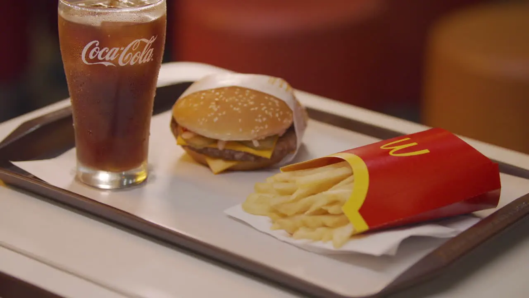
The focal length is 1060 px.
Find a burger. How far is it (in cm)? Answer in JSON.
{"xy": [234, 128], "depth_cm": 90.9}
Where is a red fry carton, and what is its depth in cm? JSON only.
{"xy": [414, 179], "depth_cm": 77.9}
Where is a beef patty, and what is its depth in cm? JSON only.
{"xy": [239, 156], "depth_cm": 91.2}
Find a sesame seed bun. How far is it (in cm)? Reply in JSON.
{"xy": [232, 114], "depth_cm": 91.6}
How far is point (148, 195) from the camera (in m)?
0.858
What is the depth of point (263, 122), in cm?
91.5
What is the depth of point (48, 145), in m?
0.941
